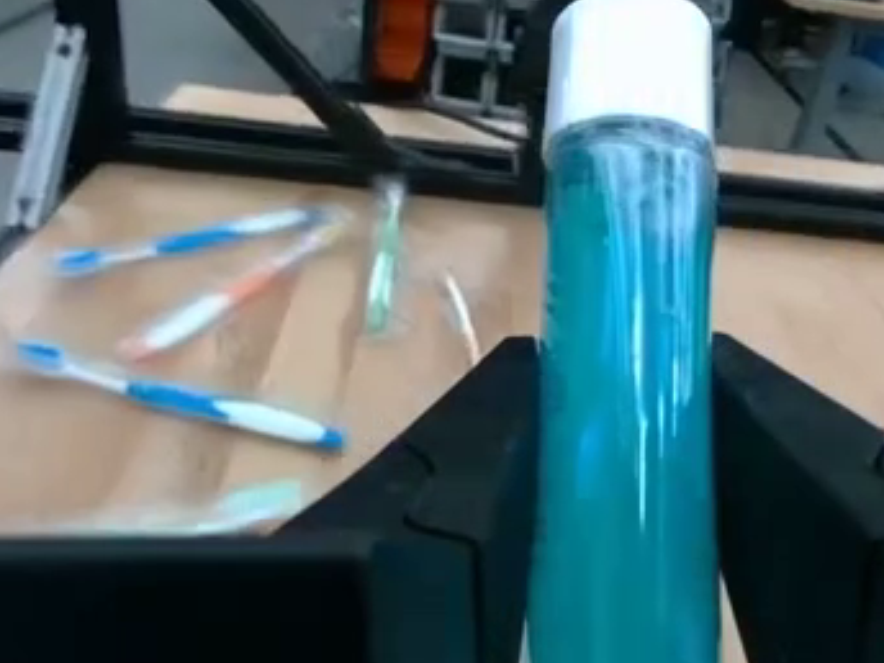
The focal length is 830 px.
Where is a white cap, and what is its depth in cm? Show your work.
Pixel: (633, 57)
Edge pixels: (551, 64), (710, 64)
Size in the image = 710 - 551 = 159 px
Physical size ~ 2.1 cm
Depth = focal length * physical size / size in the image = 830 * 2.1 / 159 = 11.0 cm
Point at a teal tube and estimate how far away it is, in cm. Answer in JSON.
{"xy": [625, 592], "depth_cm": 7.9}
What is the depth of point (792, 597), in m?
0.07
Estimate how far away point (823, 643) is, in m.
0.07
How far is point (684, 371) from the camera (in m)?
0.09
